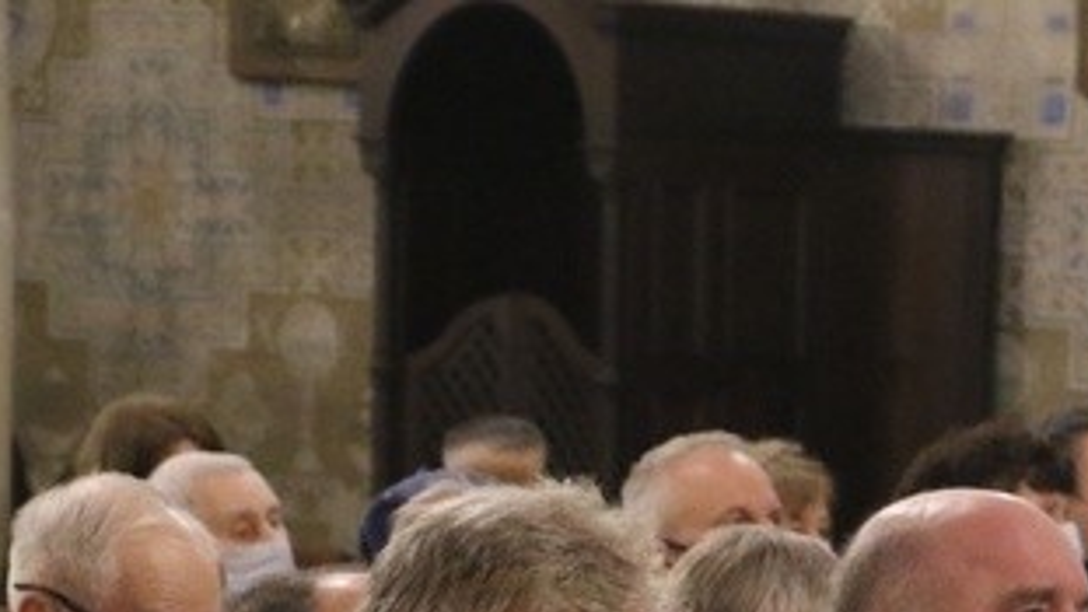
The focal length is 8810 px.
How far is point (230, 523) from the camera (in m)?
17.719
